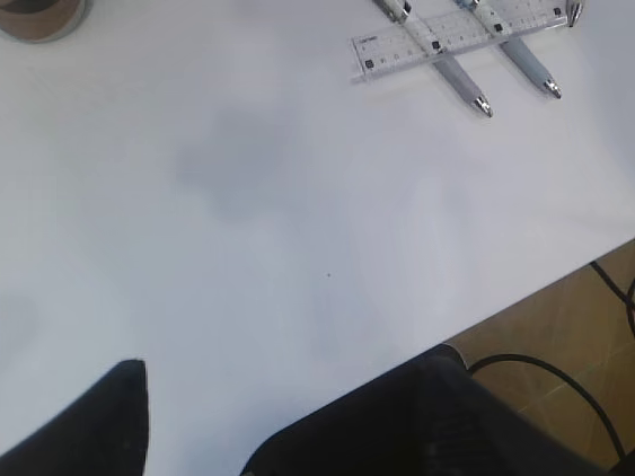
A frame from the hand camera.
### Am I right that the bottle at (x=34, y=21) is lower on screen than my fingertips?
No.

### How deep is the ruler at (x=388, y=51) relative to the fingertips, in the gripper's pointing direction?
29 cm.

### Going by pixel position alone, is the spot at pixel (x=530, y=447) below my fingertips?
Yes.

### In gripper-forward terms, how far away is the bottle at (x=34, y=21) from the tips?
22 cm.

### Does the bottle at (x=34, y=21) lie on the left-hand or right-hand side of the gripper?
Left.

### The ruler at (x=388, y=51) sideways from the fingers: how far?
7 cm to the right.

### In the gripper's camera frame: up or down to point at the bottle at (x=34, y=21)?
Up.

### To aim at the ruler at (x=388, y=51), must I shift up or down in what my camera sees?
Up.

